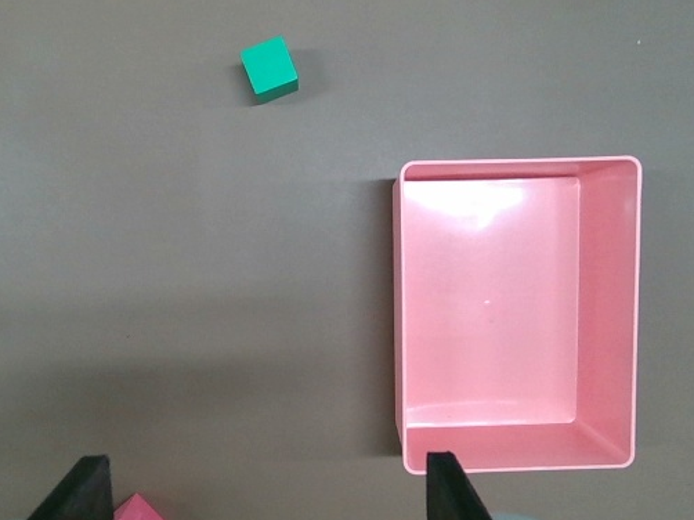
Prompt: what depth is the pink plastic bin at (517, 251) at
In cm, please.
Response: about 63.4 cm

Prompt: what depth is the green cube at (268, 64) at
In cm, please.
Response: about 57.5 cm

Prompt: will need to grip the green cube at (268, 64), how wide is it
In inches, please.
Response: about 1.9 in

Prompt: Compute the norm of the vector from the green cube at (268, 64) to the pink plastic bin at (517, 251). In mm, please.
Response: about 358 mm

